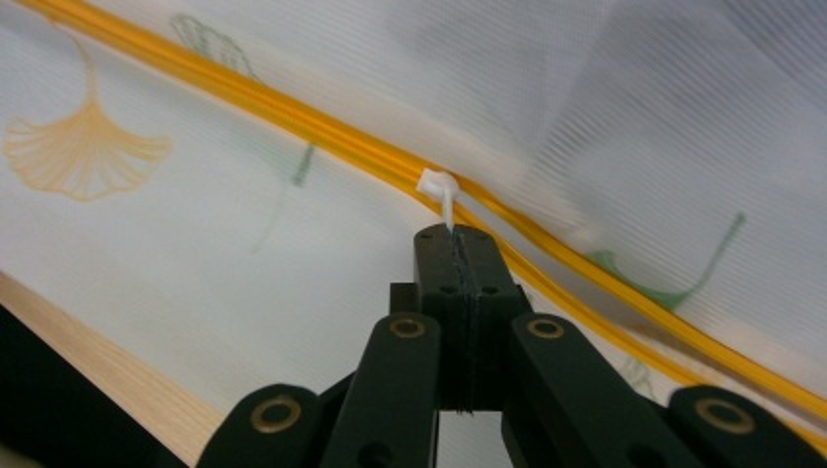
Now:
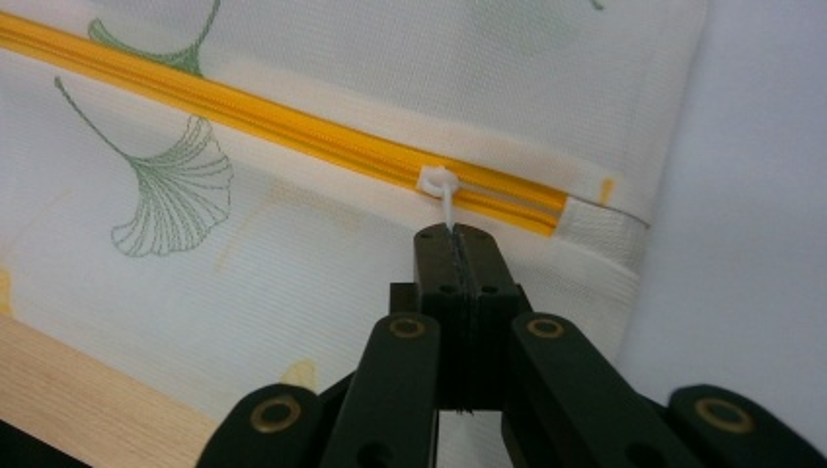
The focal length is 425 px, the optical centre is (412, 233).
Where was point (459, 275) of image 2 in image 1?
on the gripper
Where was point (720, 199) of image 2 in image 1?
out of view
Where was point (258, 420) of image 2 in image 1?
on the gripper
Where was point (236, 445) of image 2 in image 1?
on the gripper
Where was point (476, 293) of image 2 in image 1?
on the gripper
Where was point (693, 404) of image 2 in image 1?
on the gripper
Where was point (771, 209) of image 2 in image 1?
out of view
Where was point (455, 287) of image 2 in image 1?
on the gripper
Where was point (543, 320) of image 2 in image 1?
on the gripper
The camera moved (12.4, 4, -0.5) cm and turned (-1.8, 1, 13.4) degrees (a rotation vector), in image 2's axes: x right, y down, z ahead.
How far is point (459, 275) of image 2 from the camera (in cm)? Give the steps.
Match in image 1: it moves with the camera, so can't triangulate
Estimated depth ≈ 8.5 cm
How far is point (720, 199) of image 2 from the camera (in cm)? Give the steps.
Match in image 1: out of view, so can't triangulate
Estimated depth ≈ 11.5 cm
